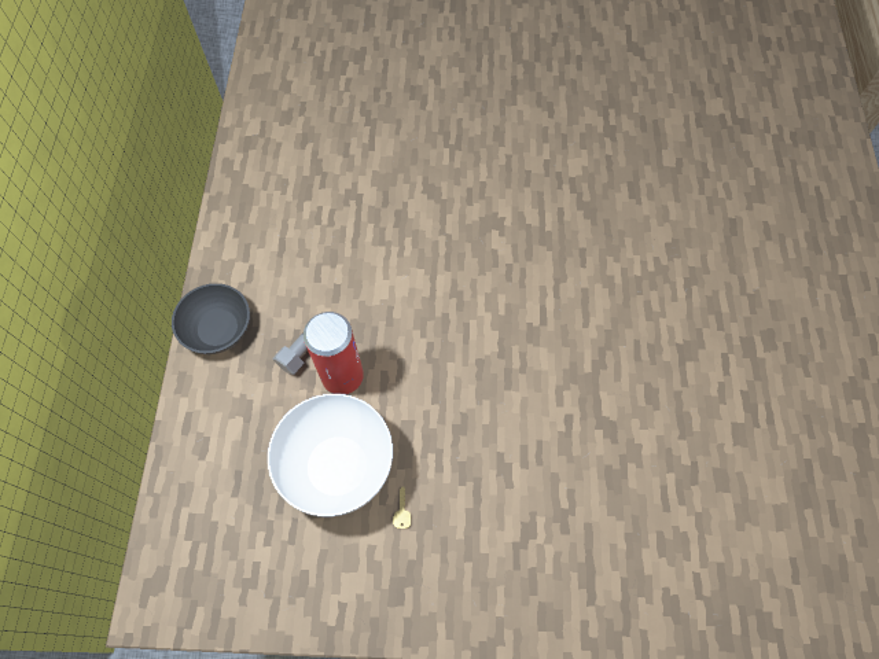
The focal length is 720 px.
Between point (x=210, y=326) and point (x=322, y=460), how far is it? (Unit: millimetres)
235 millimeters
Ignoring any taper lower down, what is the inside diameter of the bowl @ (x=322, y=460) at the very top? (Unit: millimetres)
135 millimeters
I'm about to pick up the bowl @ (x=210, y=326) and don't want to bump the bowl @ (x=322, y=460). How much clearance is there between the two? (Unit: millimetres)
129 millimeters
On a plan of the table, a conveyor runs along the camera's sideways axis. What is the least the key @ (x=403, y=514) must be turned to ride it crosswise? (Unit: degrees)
1°
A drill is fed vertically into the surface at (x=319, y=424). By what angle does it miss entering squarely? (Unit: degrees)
50°
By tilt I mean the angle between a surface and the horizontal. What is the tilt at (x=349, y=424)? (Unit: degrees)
48°
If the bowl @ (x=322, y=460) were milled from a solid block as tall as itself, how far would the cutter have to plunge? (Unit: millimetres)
59 millimeters
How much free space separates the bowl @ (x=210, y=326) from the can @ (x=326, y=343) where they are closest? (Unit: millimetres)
102 millimeters
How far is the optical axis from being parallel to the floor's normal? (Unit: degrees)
25°
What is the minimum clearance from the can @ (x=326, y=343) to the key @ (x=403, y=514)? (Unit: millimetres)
133 millimeters
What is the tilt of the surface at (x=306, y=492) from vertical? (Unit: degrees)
44°
